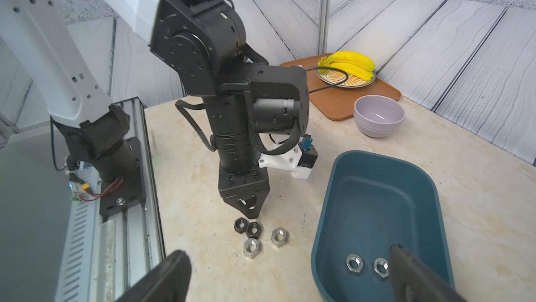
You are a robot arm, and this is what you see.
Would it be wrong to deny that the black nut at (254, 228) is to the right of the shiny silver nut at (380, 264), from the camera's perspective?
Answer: no
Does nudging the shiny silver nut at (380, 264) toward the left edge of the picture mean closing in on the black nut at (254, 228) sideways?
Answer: yes
